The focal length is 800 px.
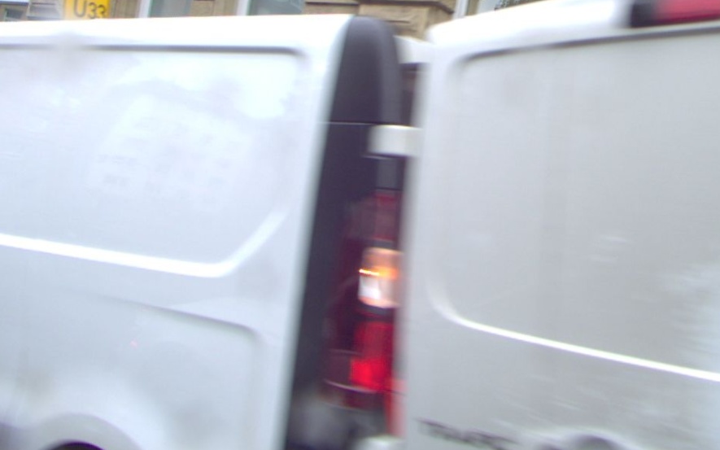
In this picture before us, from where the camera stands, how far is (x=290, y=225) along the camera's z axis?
189 cm

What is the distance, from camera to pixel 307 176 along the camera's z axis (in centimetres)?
192

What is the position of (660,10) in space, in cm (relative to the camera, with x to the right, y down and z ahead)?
(59, -41, 152)

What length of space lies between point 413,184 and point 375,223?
0.15 m

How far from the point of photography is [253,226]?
203cm

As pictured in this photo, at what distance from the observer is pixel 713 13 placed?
1.51 meters

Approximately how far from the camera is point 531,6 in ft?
5.33

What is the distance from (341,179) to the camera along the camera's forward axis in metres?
1.91

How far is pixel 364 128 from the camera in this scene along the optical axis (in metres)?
1.86

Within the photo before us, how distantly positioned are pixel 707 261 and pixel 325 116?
3.16ft

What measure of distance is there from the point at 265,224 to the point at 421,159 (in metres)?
0.47

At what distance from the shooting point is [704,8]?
1.42m

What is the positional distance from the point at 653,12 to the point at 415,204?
0.62 meters

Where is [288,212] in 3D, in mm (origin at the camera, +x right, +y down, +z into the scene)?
(-163, -28, 1927)

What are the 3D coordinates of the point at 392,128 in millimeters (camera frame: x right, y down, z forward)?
(76, -203, 1757)

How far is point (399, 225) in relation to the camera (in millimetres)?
1696
